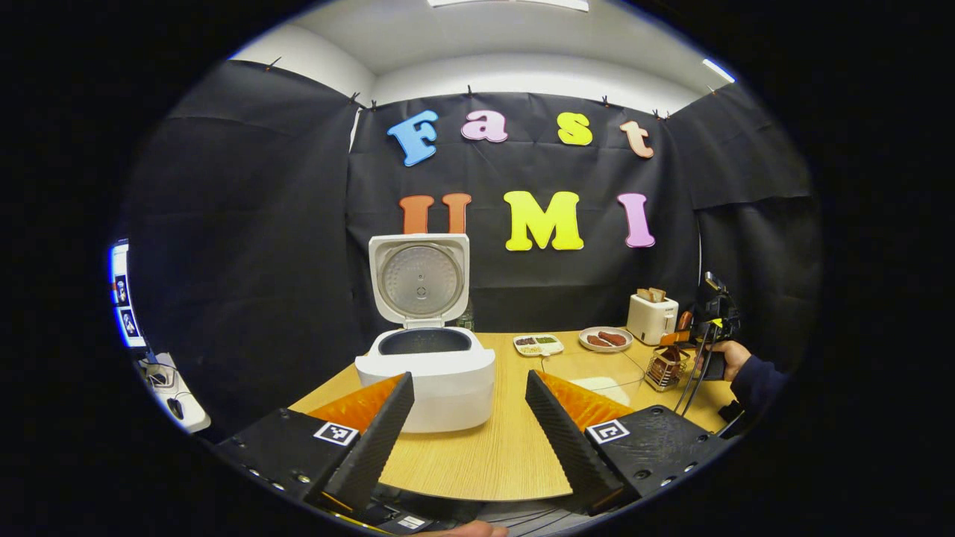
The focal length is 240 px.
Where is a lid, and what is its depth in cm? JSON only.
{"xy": [419, 262], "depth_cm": 51.1}
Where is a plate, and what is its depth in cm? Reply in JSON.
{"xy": [592, 330], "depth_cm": 76.8}
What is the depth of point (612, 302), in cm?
91.3
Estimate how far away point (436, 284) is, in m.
0.54
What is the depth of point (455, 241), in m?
0.51
